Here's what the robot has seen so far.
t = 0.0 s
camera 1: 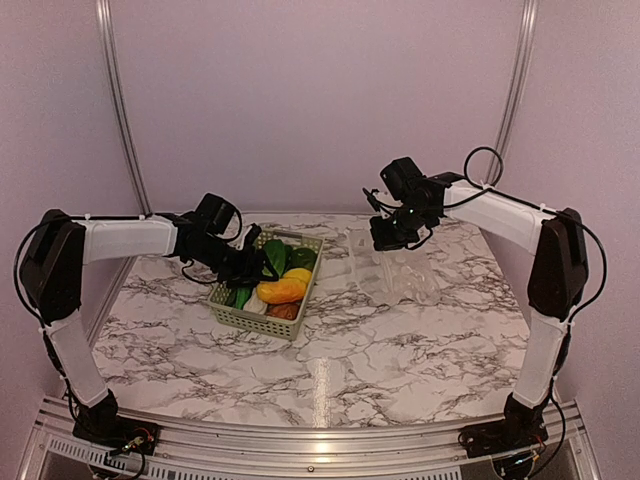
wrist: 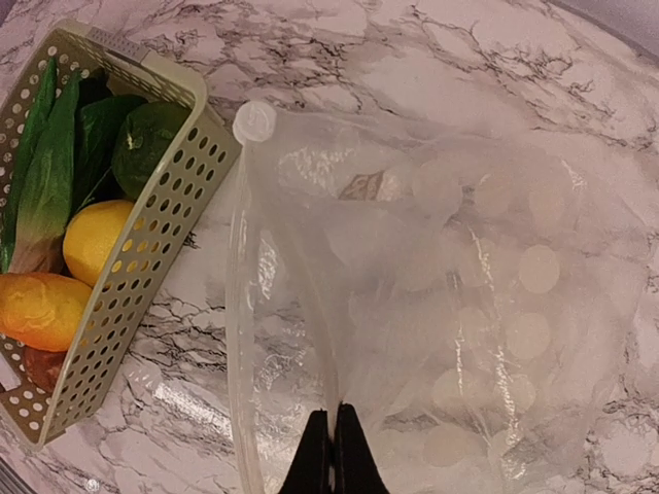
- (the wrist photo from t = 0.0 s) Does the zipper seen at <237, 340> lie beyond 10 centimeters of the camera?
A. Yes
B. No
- A
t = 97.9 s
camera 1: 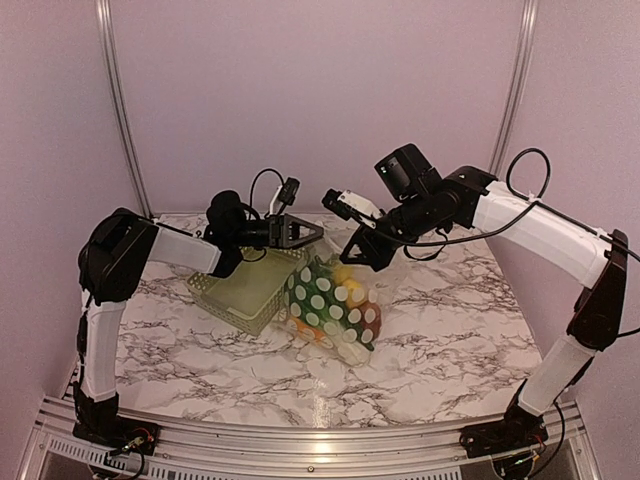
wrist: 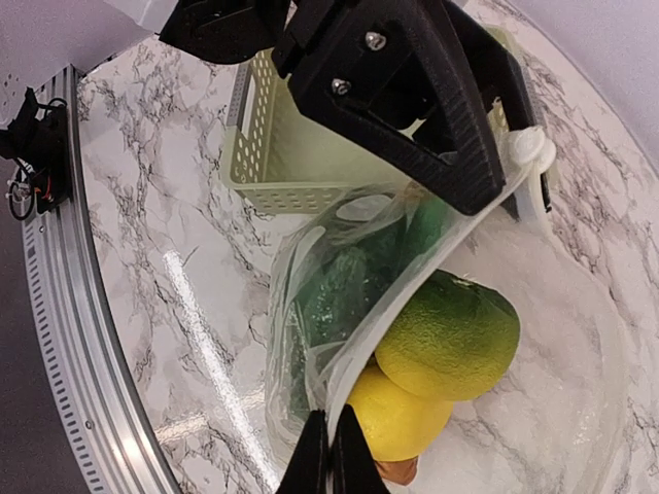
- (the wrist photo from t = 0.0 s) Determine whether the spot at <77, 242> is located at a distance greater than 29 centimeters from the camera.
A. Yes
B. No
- B
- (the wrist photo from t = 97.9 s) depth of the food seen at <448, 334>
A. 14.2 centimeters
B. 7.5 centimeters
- A
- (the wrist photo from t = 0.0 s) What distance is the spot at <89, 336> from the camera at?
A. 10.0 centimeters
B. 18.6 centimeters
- B
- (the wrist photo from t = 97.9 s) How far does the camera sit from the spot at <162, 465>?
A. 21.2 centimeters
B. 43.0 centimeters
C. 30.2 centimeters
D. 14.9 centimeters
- C
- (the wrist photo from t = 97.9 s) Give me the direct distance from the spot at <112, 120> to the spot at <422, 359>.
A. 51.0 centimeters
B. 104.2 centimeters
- A
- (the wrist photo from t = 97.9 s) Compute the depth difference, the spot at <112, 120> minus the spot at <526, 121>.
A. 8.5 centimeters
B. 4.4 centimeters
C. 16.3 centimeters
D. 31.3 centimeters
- D
